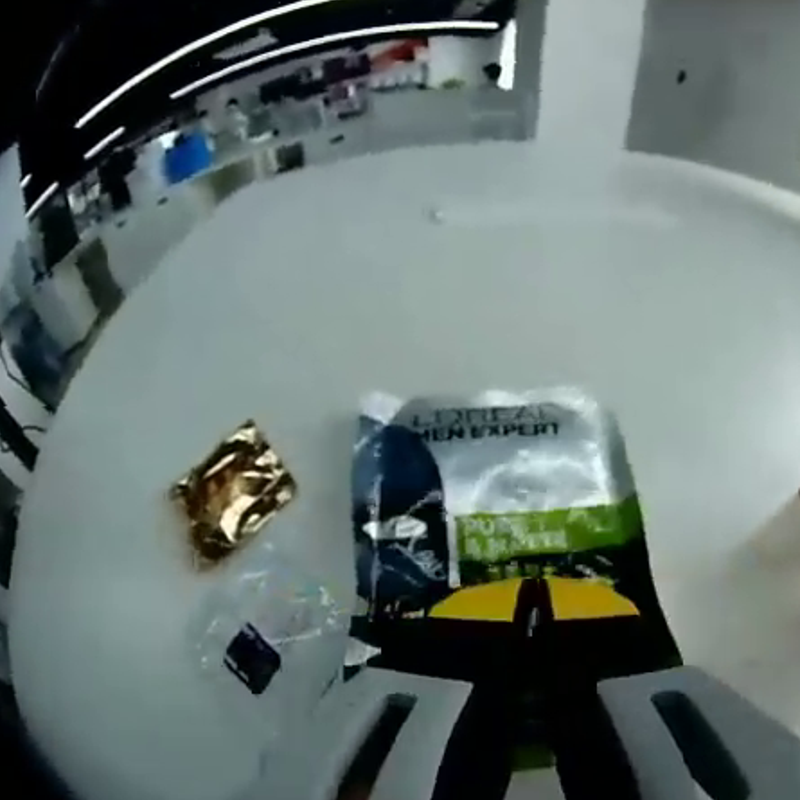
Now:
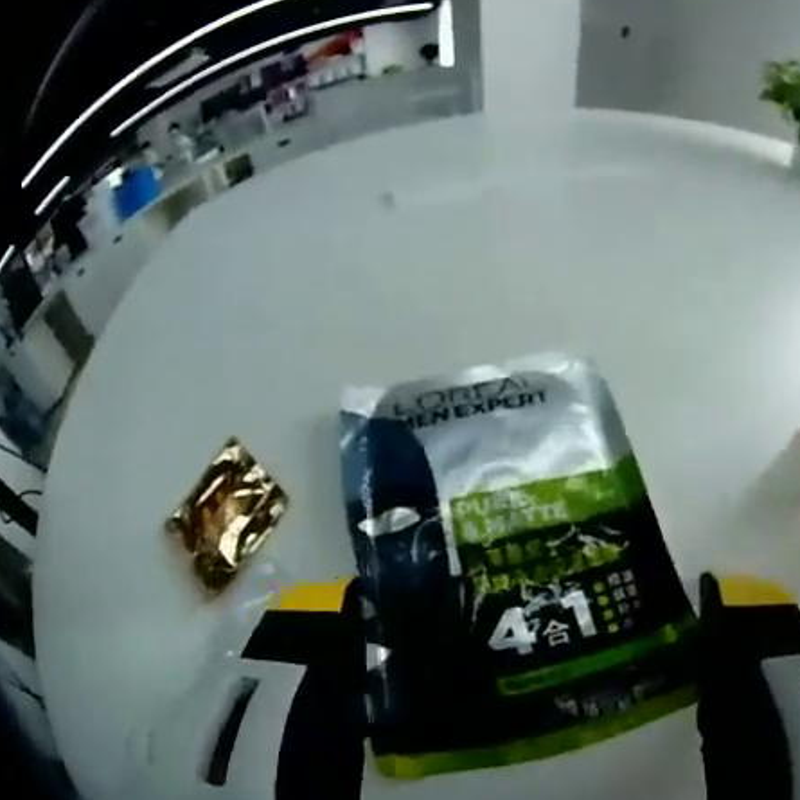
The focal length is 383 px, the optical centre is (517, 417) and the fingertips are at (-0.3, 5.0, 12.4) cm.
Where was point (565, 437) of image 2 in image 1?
[573, 470]
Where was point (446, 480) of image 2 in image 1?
[455, 496]
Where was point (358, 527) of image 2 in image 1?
[362, 528]
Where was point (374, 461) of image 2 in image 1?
[386, 467]
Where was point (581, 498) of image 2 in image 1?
[582, 530]
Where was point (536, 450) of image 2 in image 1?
[544, 479]
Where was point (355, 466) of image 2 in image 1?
[366, 469]
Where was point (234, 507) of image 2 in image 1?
[241, 486]
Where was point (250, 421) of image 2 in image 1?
[270, 408]
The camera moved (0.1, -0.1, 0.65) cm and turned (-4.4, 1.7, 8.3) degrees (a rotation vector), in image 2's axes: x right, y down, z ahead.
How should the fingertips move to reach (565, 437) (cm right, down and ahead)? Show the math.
Same point in image 1: (573, 470)
Lens distortion: small
Corrected for the turn = (573, 470) rotated by (4.4, -1.7, -8.3) degrees = (566, 433)
Shift in y = 433 - 437 = -4 px, too small to triangulate
Estimated depth ≈ 15.1 cm
Right of the camera = (x - centre x) × depth / focal length = (565 - 517) × 15.1 / 383 = 1.9 cm
Down from the camera = (y - centre y) × depth / focal length = (437 - 417) × 15.1 / 383 = 0.8 cm
From the fingertips = (right, down, depth) - fingertips = (1.9, 0.8, 15.1) - (-0.3, 5.0, 12.4) = (2.2, -4.2, 2.7) cm
Between the fingers? no
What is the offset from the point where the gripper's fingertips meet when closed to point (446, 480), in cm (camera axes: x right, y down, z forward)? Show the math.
Same point in image 1: (455, 496)
Lens distortion: small
Corrected for the turn = (455, 496) rotated by (4.4, -1.7, -8.3) degrees = (454, 475)
Shift in x = 454 - 446 = 8 px, too small to triangulate
Estimated depth ≈ 14.0 cm
Right of the camera = (x - centre x) × depth / focal length = (446 - 517) × 14.0 / 383 = -2.6 cm
Down from the camera = (y - centre y) × depth / focal length = (480 - 417) × 14.0 / 383 = 2.3 cm
From the fingertips = (right, down, depth) - fingertips = (-2.6, 2.3, 14.0) - (-0.3, 5.0, 12.4) = (-2.3, -2.7, 1.6) cm
Between the fingers? no
